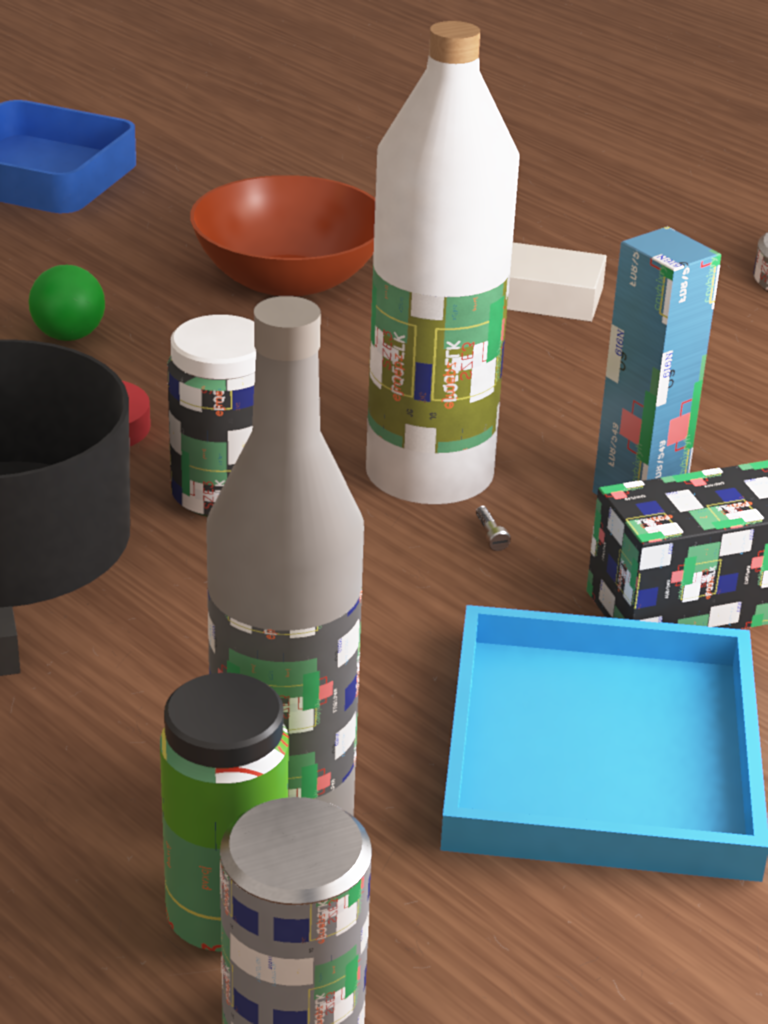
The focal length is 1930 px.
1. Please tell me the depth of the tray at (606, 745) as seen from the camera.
1.08 metres
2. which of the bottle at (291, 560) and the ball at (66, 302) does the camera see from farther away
The ball
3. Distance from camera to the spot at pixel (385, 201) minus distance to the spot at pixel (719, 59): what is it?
-0.82 metres
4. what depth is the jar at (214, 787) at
0.88 metres
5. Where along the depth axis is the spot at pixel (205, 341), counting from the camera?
1.22 metres
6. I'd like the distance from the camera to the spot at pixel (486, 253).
1.20 metres
